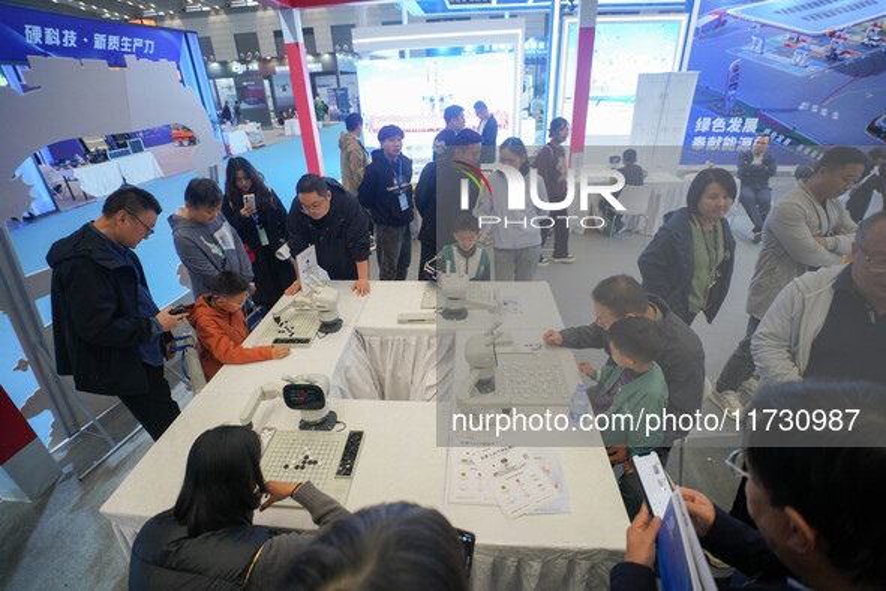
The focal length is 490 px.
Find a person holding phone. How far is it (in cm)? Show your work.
Position in the image: (113, 309)
Endpoints: (107, 198), (155, 438)
Size in pixels = √((155 − 107)² + (438 − 198)²) = 245 px
Physical size ≈ 160.0 cm
Distance = focal length × physical size / size in pixels = 490 × 160.0 / 245 = 320.0 cm
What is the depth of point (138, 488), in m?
2.606
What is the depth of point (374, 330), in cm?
394.4
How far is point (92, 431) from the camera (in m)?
4.386
